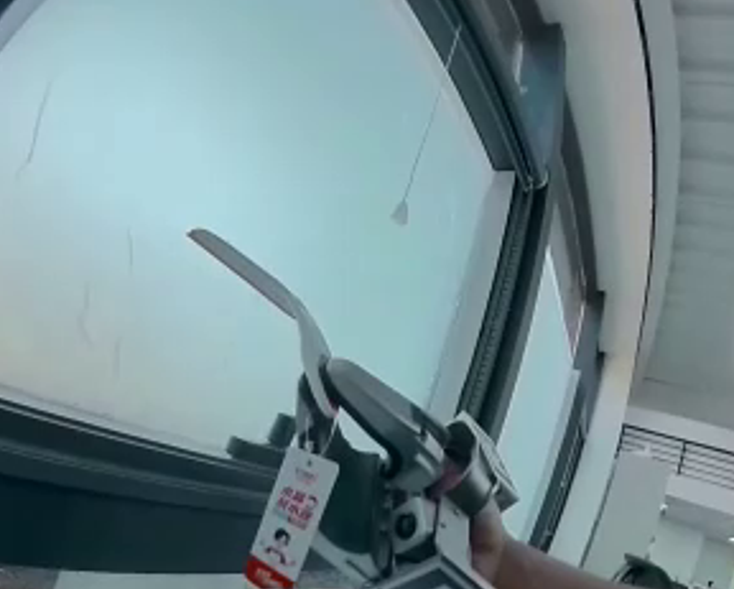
distance from the tag at pixel <291, 513> to point <202, 421> ... 15.7 centimetres
camera-to-tag at pixel <291, 513> distance ... 20.6 centimetres
distance from camera to point <409, 442> ... 24.7 centimetres
real distance point <475, 314> to point <314, 205> ... 43.6 centimetres
point <215, 567> distance from point <409, 442> ... 21.2 centimetres
camera range to point <202, 421> ... 31.8 centimetres
range to point <437, 105> ... 68.3 centimetres
dist point <437, 105> to point <391, 256> ... 30.8 centimetres
